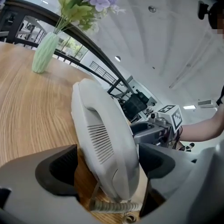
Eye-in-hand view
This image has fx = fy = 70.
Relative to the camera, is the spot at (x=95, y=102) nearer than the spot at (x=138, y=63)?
Yes
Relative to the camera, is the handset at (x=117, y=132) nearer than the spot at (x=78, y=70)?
Yes
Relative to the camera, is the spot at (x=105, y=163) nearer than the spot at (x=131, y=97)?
Yes
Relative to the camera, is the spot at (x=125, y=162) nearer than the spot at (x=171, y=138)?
Yes
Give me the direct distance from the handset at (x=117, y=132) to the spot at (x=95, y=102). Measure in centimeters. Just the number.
5.0
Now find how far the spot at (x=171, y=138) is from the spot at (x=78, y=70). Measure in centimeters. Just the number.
66.5
